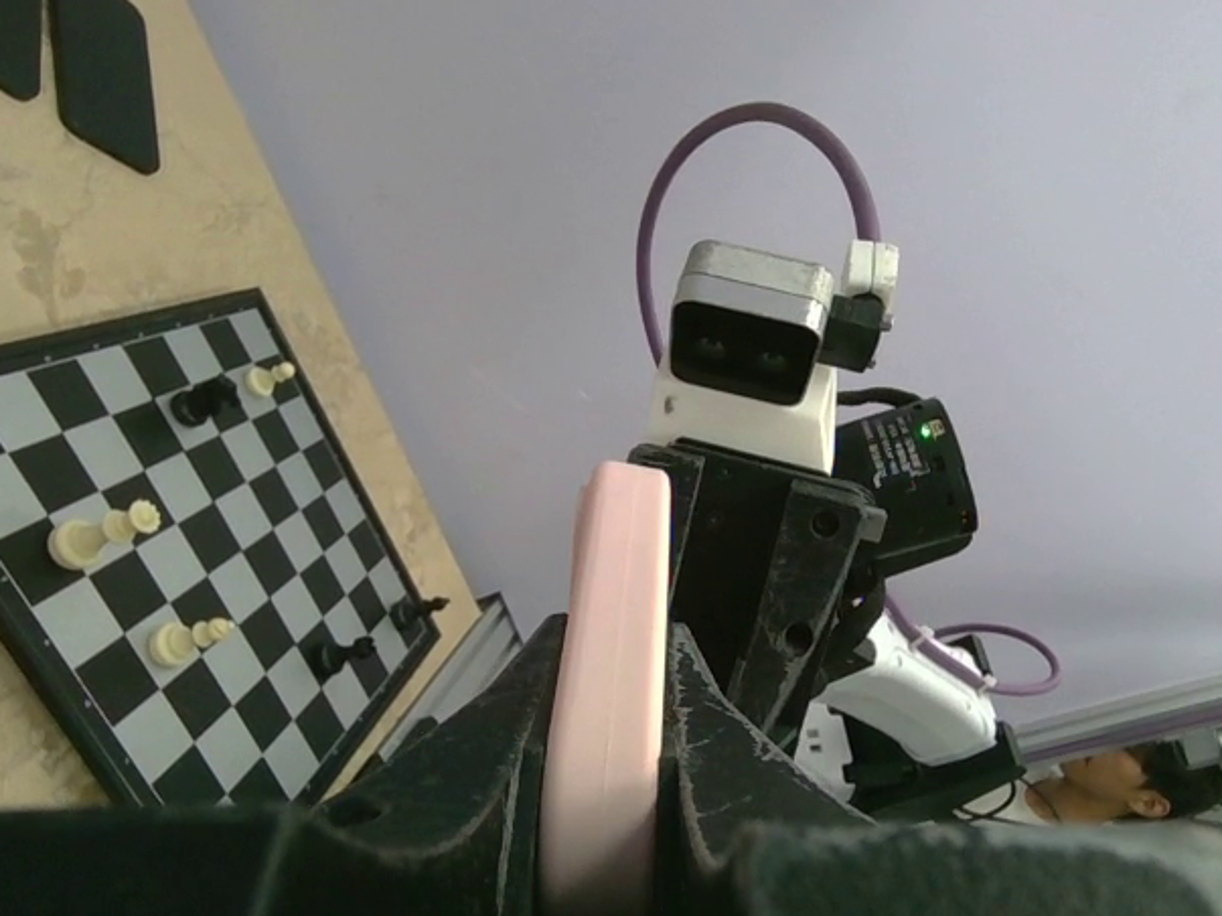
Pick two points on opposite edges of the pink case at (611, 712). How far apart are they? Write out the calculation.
True size ~ 1.2 cm
Endpoints: (554, 710), (661, 715)
Size in pixels = sqrt((661 - 554)**2 + (715 - 710)**2) = 107 px
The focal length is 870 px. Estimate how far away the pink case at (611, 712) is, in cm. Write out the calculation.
Distance from the camera = focal length * true size / size in pixels = 870 * 1.2 / 107 = 9.8 cm
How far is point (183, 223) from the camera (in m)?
0.632
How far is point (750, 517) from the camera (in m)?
0.257
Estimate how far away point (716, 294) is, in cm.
23.6
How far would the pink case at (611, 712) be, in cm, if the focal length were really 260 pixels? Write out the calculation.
Distance from the camera = focal length * true size / size in pixels = 260 * 1.2 / 107 = 2.9 cm
